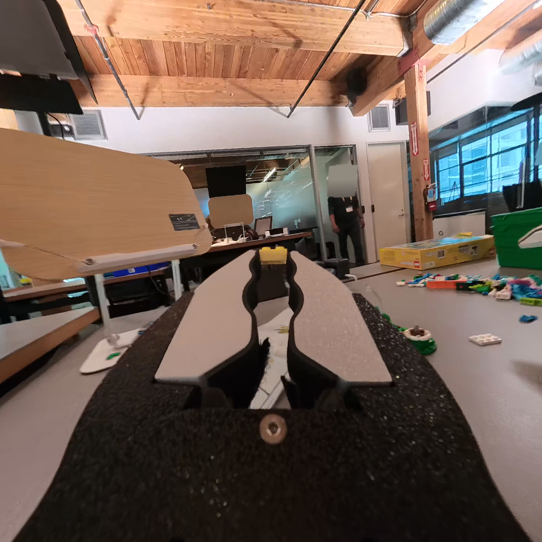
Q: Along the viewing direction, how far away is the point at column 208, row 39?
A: About 244.6 cm.
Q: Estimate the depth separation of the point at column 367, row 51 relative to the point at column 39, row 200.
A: About 265.2 cm.
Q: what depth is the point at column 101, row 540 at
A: About 3.6 cm.
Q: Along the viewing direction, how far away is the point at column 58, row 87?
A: About 55.2 cm.
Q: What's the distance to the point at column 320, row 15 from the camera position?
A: About 267.7 cm.
